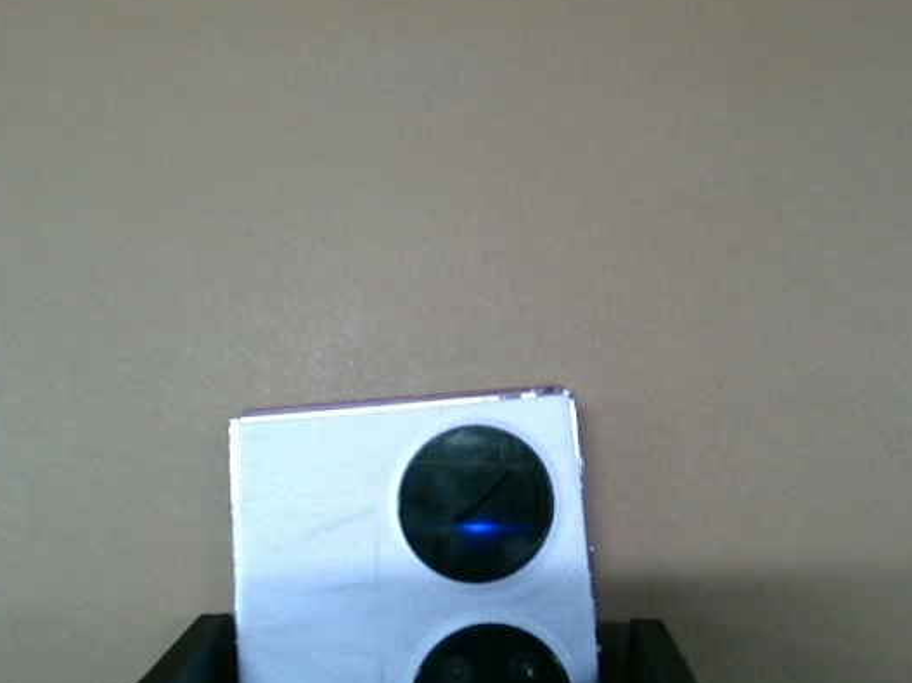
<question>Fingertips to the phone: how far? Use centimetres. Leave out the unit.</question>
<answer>3.0</answer>
